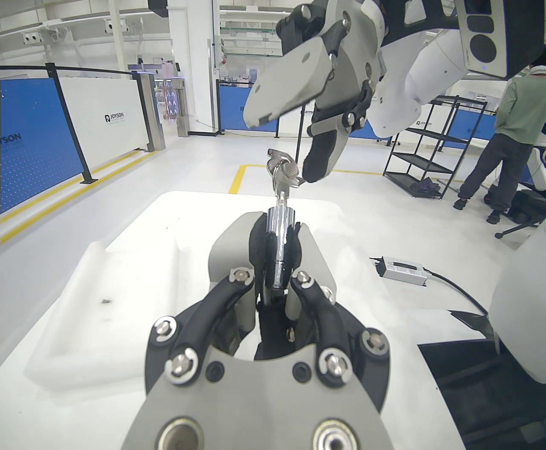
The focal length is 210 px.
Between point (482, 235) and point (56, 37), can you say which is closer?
point (482, 235)

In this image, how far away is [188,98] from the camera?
4294 mm

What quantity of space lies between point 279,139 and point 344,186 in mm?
2736

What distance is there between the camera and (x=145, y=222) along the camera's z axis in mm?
539

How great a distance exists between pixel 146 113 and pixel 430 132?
4.116m

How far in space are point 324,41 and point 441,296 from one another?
5.086 ft

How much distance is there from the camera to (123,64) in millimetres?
3736

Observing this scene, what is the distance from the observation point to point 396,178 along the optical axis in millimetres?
2783

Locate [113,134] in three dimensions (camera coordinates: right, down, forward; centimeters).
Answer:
(-201.5, -127.9, 267.6)

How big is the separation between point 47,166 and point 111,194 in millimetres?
607

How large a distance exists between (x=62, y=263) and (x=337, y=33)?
69.23 inches

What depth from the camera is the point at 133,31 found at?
396.3cm

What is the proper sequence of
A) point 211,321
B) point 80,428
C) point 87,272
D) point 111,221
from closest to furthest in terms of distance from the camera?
point 211,321
point 80,428
point 87,272
point 111,221

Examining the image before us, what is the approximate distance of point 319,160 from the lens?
0.607 feet

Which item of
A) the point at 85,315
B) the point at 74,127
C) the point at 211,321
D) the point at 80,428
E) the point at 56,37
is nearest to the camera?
the point at 211,321

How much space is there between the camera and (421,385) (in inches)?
9.86

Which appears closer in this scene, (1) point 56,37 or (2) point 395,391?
(2) point 395,391

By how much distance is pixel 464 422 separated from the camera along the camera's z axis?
435mm

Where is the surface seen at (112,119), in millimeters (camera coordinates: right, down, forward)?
(-1990, -1455, 2612)

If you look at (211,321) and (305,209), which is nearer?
(211,321)

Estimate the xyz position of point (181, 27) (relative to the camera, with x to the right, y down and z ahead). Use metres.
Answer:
(-1.484, -3.747, 3.539)

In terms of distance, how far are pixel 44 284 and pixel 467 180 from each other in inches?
145.48

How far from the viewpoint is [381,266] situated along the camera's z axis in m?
1.319
